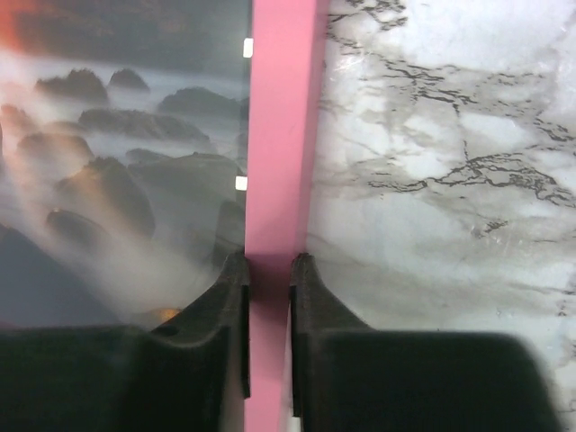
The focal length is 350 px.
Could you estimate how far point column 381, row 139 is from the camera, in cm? 13.1 cm
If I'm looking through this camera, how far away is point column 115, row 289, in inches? 7.8 in
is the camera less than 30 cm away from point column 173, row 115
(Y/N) Y
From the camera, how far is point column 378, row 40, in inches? 4.7 in
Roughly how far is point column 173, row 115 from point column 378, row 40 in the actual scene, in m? 0.088 m
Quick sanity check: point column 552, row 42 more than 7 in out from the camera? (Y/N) N
